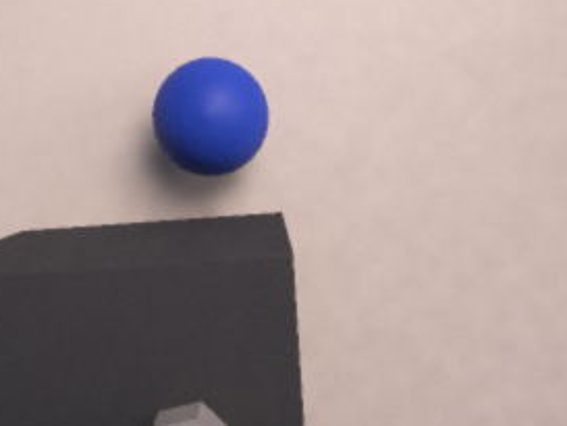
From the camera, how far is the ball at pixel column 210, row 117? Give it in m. 0.196
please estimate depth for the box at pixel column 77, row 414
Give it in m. 0.153
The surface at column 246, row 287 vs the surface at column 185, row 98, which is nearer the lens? surface at column 246, row 287
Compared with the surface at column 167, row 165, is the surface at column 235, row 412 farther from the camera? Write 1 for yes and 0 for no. 0
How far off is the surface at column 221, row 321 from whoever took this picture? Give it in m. 0.152
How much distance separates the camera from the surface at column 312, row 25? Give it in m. 0.233
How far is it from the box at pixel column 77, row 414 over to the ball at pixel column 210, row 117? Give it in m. 0.095
